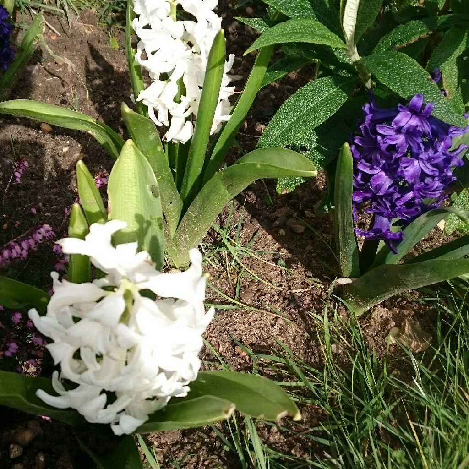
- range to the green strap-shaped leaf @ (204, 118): 46.1cm
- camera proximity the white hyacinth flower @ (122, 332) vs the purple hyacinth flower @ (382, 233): the white hyacinth flower
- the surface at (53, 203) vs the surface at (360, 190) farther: the surface at (53, 203)
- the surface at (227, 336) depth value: 53.5cm
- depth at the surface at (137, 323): 33.5cm
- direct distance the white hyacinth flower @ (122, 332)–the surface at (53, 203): 28.2cm
